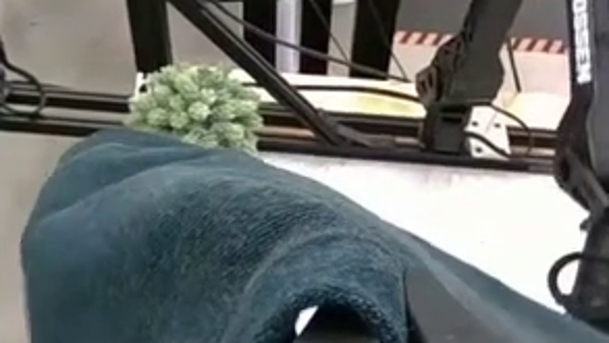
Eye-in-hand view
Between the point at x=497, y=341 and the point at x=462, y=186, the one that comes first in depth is the point at x=497, y=341.
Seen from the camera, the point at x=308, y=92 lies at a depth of 0.953 m.
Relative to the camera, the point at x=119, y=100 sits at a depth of 0.889 m.
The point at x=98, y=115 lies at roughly 0.891 m from the camera.
